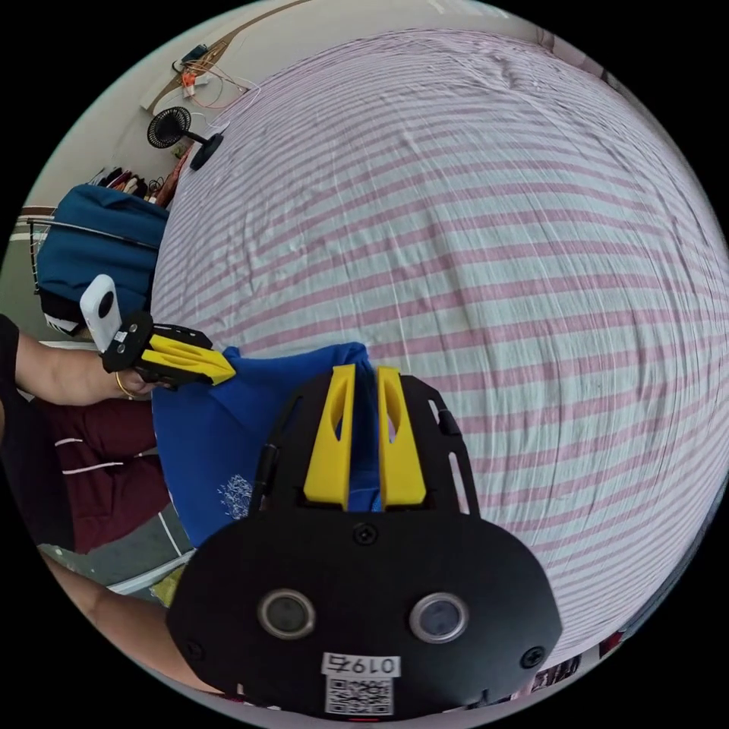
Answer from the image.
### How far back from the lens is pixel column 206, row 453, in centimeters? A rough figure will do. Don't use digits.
thirty-three centimetres

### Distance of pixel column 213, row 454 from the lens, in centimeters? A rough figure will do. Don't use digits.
thirty-two centimetres

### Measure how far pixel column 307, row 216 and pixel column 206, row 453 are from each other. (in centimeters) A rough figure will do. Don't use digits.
forty-six centimetres

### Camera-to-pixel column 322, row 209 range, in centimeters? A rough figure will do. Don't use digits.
twenty-four centimetres

